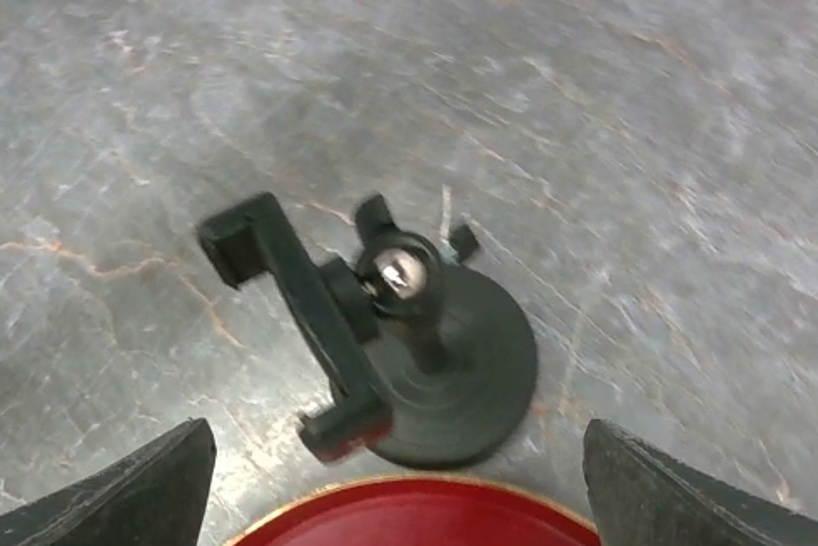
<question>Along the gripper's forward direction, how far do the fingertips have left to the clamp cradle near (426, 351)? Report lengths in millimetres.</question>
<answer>116 mm</answer>
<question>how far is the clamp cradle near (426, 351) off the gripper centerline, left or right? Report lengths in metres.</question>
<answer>Right: 0.012 m</answer>
